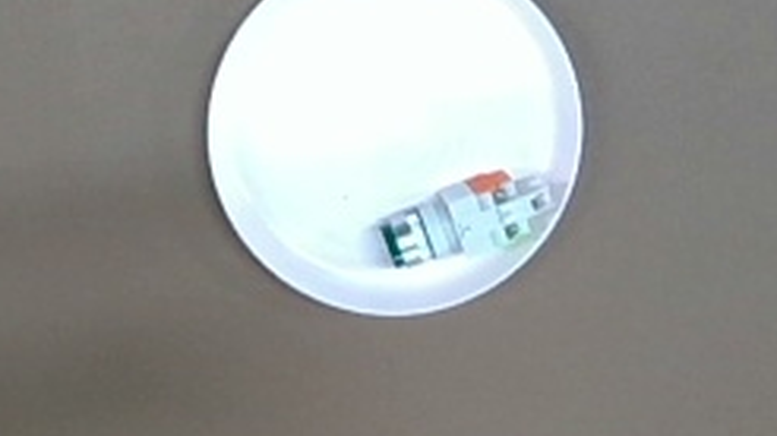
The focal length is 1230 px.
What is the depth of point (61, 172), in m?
0.635
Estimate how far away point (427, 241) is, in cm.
60.9
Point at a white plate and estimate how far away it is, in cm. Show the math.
Position in the image: (352, 86)
Endpoints: (206, 129), (585, 129)
Span in the image = 585 - 206 = 379 px
Physical span ≈ 18.9 cm
Depth = focal length · physical span / span in the image = 1230 · 18.9 / 379 = 61.3 cm
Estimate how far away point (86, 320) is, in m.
0.646
